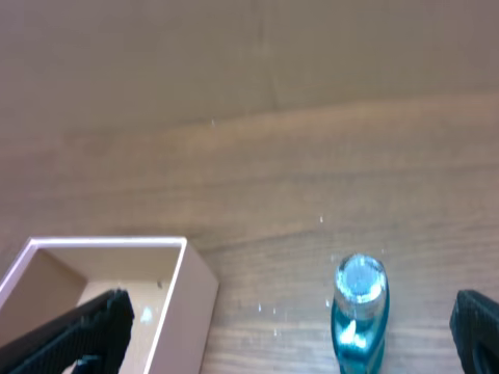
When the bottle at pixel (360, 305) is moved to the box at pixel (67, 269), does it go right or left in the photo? left
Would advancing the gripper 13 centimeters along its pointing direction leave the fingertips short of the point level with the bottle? no
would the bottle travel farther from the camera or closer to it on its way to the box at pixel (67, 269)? farther
